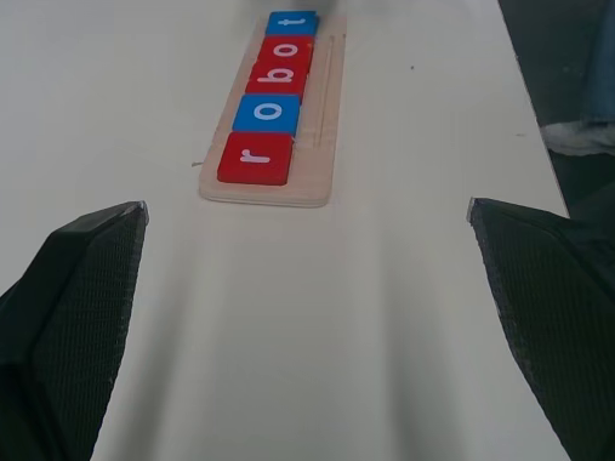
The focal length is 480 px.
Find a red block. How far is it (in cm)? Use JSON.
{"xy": [257, 158], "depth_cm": 21.8}
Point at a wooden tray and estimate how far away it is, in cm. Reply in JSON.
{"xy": [311, 176], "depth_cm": 21.4}
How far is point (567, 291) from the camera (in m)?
0.071
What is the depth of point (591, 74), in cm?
95.3
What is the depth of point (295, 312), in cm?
17.1
